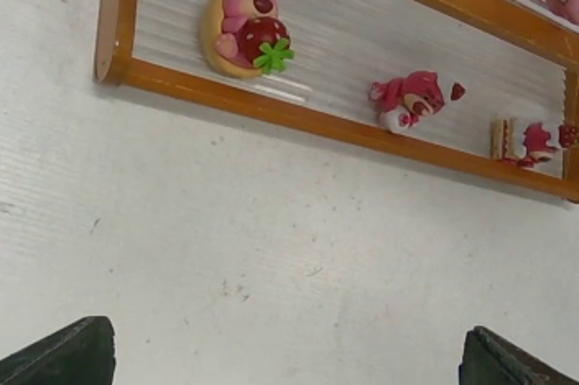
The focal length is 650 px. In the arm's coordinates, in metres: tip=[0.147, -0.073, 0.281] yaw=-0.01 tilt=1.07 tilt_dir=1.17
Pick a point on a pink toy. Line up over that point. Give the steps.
Pink toy: at (578, 2)
Where the gripper would land: (34, 314)
Offset right in the image ≈ 0.257 m
Offset up in the image ≈ 0.187 m
Image right, in the arm's axes = (cos(yaw), sin(yaw)) = (cos(-0.01), sin(-0.01)) = (1.000, -0.010)
Image up, in the arm's axes = (-sin(yaw), cos(yaw)) = (0.010, 1.000)
Move = offset right × image right + offset up × image up = 0.257 × (1.000, -0.010) + 0.187 × (0.010, 1.000) = (0.259, 0.184) m
New position = tip + move = (0.147, -0.073) + (0.259, 0.184) = (0.406, 0.111) m
Length of the move = √(0.259² + 0.184²) = 0.318 m
Already lined up (within 0.02 m)? 0.318 ≥ 0.02, so no
